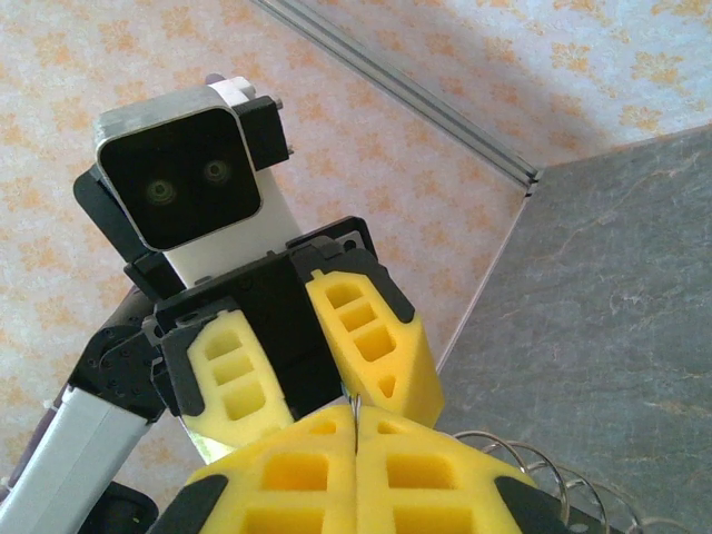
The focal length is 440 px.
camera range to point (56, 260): 67.8 centimetres
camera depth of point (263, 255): 16.7 centimetres
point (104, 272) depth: 69.4 centimetres
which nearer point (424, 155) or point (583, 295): point (583, 295)
